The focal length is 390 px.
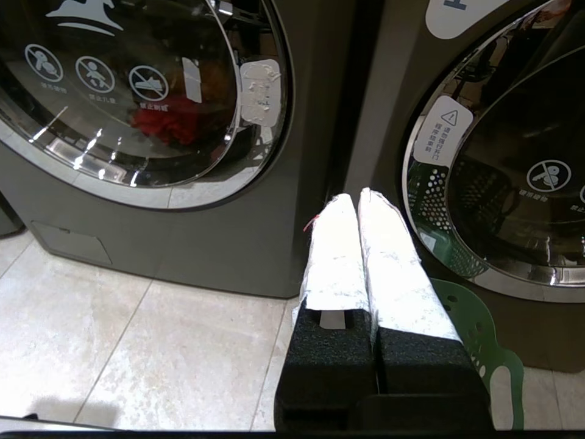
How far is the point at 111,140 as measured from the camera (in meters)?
0.688

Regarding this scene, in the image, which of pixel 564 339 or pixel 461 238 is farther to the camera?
pixel 564 339

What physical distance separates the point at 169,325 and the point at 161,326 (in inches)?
0.68

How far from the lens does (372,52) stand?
1.526 ft

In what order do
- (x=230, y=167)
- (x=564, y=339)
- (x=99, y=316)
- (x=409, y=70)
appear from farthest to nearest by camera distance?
(x=99, y=316)
(x=564, y=339)
(x=230, y=167)
(x=409, y=70)

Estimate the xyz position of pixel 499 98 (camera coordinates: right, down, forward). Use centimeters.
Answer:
(23.6, -13.8, 42.5)

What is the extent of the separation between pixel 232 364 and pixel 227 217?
0.351 m

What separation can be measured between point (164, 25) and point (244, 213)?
33.8 cm

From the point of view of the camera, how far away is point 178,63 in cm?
54.2

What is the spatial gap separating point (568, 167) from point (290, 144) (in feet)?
1.250

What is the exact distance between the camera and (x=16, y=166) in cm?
76.9

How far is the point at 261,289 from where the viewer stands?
947 mm

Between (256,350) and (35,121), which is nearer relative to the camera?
(35,121)

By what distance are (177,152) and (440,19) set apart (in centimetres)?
45.7

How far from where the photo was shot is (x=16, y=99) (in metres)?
0.657

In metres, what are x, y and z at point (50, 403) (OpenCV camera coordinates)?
(-0.477, 0.367, 0.815)

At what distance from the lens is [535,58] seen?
386mm

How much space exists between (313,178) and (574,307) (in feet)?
1.744

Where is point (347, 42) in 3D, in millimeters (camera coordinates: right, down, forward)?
(70, -221, 486)

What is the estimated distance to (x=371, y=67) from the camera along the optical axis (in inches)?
18.79

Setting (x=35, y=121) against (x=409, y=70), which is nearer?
(x=409, y=70)

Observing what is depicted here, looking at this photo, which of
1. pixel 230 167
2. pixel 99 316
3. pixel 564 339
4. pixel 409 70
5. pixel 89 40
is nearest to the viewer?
pixel 409 70

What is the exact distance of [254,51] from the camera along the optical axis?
1.628ft
